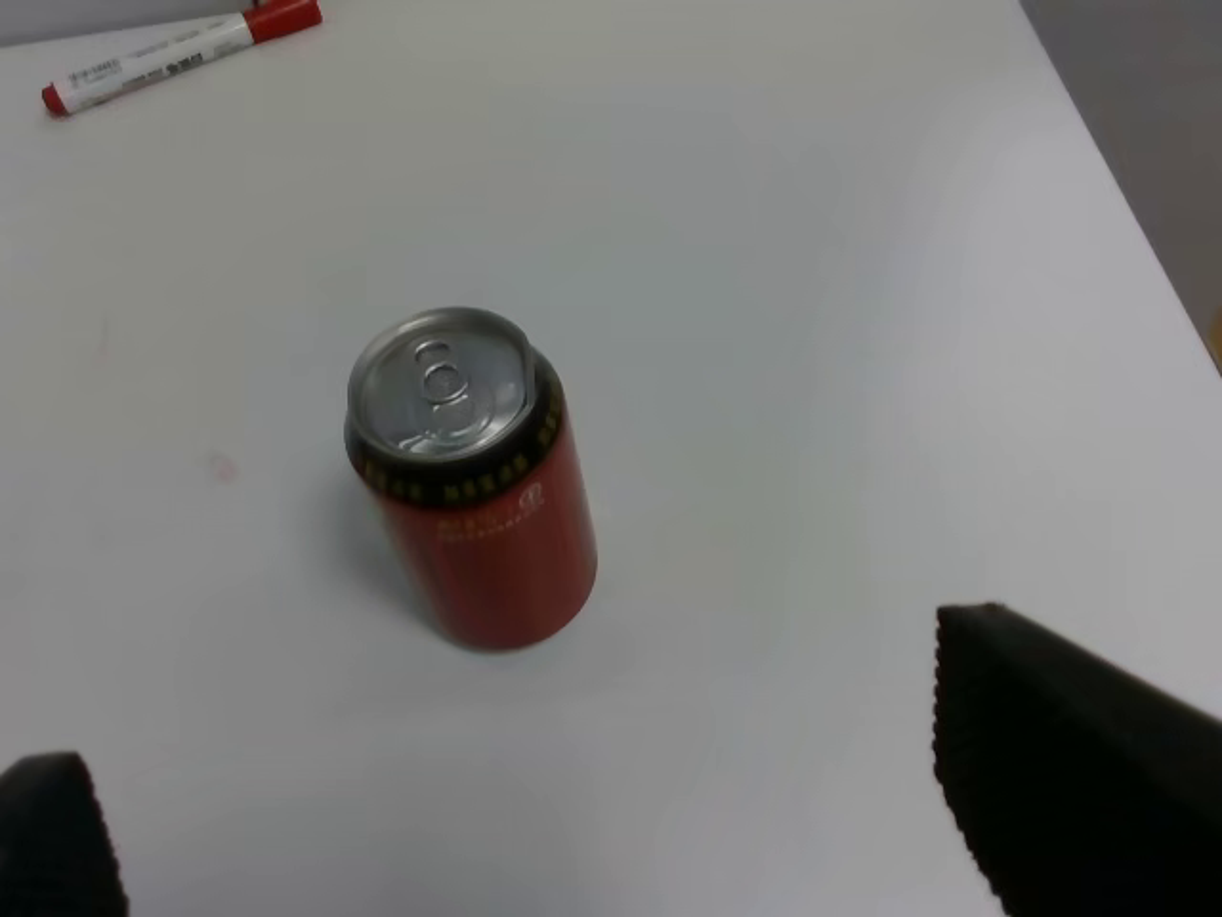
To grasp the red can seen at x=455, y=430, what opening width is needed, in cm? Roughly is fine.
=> roughly 5 centimetres
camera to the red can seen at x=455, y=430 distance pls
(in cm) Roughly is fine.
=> Close to 27 centimetres.
